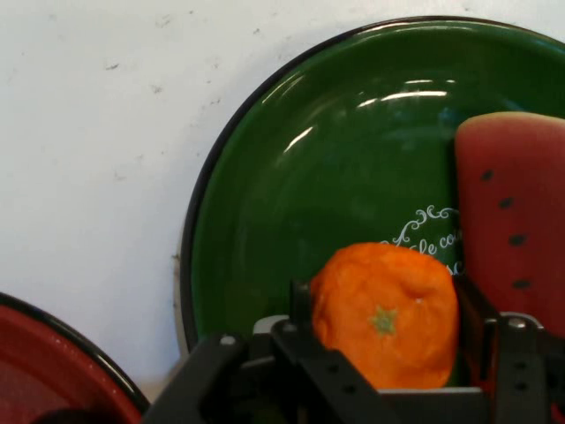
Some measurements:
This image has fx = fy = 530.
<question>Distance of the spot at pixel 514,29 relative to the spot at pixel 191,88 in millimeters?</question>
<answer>152 millimetres</answer>
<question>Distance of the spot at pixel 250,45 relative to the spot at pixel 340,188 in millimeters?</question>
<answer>88 millimetres</answer>
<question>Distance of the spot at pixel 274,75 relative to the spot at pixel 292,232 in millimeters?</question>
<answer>69 millimetres</answer>
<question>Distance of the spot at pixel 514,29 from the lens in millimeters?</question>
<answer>245 millimetres</answer>
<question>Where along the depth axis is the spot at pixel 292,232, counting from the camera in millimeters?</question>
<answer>239 millimetres</answer>
